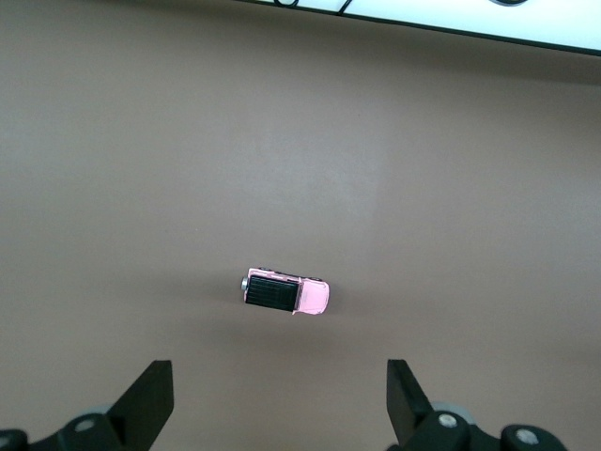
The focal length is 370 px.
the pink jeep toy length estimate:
5 in
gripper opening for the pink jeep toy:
2 in
